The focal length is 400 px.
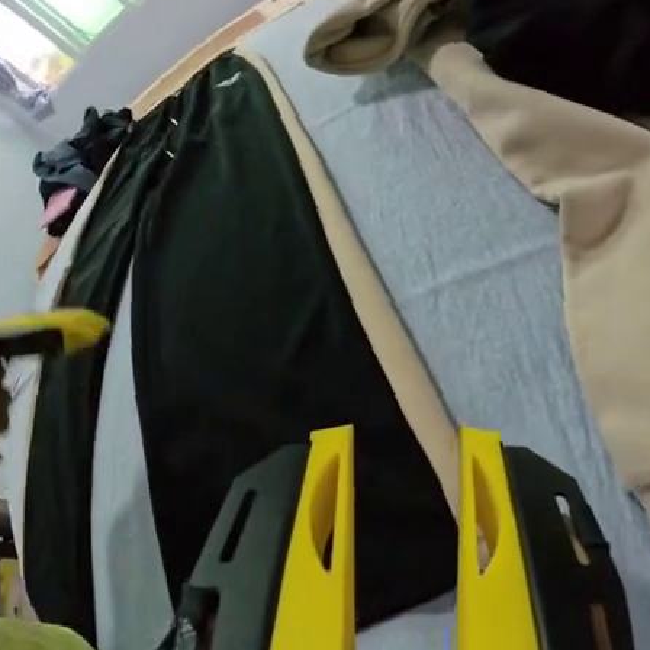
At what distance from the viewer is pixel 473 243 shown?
0.35 m

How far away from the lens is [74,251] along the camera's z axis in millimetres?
1041

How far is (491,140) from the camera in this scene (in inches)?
15.27

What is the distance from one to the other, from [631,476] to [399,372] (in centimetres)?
18.9

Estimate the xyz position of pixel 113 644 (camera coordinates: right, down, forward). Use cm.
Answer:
(-30.6, 37.9, 38.9)

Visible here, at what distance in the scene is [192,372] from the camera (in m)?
0.47

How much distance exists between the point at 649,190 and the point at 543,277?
0.11 m

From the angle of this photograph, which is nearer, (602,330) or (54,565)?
(602,330)

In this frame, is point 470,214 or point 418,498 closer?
point 418,498

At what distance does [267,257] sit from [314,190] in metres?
0.10

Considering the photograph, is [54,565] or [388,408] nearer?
[388,408]

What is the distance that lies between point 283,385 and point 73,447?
1.356 feet

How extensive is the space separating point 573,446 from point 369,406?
0.531 feet

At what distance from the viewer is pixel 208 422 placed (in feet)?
1.38

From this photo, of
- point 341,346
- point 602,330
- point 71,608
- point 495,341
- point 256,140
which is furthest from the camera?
point 256,140

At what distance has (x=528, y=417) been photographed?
257 mm

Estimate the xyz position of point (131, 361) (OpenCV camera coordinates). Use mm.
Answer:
(-283, 39, 573)

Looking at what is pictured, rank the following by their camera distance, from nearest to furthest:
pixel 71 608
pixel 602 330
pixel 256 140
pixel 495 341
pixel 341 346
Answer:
pixel 602 330 < pixel 495 341 < pixel 341 346 < pixel 71 608 < pixel 256 140

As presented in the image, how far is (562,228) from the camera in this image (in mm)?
291

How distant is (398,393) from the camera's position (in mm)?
311

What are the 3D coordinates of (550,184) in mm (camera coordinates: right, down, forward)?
(187, -135, 321)

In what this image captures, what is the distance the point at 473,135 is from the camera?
42.7 centimetres

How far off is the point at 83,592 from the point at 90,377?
32.3cm
